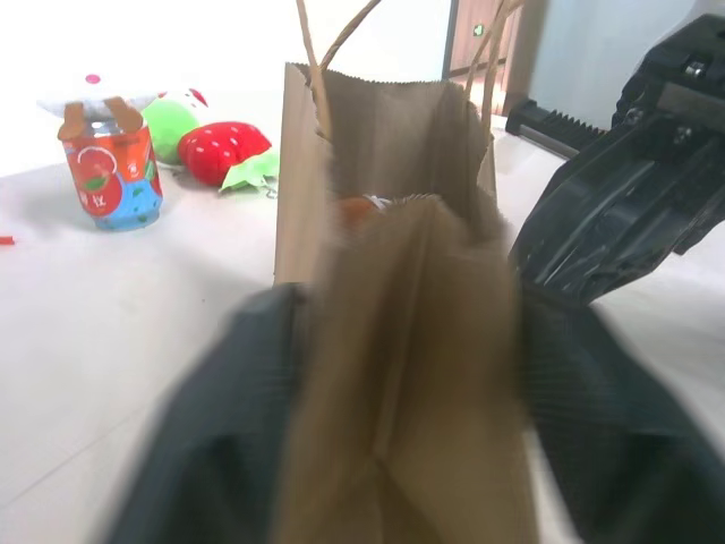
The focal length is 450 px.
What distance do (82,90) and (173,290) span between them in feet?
0.541

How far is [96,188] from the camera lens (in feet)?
1.159

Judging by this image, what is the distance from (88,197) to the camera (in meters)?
0.357

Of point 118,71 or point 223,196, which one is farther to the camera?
point 223,196

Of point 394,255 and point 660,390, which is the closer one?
point 660,390

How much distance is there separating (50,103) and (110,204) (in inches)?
3.17

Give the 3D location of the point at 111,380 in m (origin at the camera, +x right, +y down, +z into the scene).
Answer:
(-0.134, 0.056, 0.241)

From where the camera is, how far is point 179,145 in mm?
468

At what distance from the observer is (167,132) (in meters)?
0.486

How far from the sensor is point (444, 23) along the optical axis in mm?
1065

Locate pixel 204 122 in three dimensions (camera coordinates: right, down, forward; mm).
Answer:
(-176, -171, 504)

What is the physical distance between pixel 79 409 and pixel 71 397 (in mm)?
11

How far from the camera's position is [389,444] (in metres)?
0.121

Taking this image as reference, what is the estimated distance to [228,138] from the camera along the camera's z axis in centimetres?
44.7

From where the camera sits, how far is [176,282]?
320 millimetres

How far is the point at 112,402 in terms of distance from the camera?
22.9 cm

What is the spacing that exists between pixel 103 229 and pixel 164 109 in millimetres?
182

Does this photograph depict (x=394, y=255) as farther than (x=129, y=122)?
No

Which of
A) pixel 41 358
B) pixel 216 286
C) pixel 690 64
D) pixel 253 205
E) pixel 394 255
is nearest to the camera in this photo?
pixel 394 255

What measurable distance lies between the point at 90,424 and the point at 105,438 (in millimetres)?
14

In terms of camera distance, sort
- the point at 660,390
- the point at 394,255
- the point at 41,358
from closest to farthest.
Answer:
the point at 660,390, the point at 394,255, the point at 41,358

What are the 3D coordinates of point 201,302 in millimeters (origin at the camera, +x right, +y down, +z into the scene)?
(-107, 18, 302)

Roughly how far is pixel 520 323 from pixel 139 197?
0.364 meters
